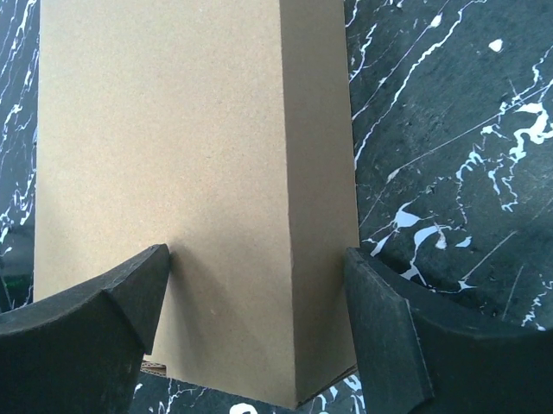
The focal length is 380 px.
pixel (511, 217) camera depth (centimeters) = 13.5
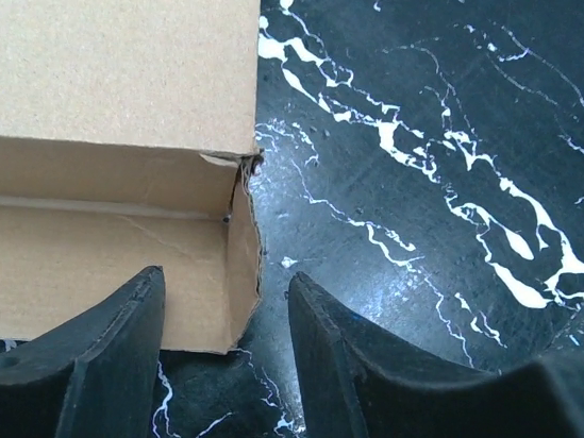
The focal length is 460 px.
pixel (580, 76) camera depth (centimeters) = 23.9
